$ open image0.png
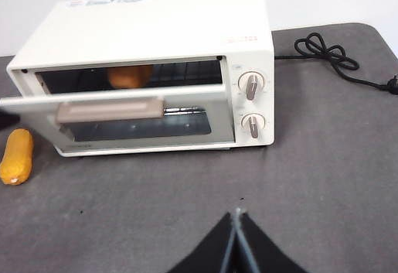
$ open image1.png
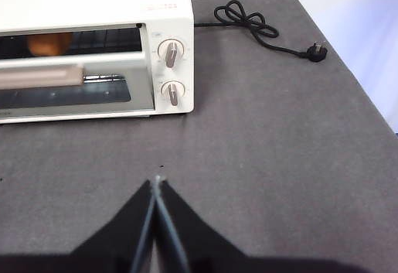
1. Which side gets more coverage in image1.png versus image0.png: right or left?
right
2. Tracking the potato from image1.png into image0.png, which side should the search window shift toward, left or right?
right
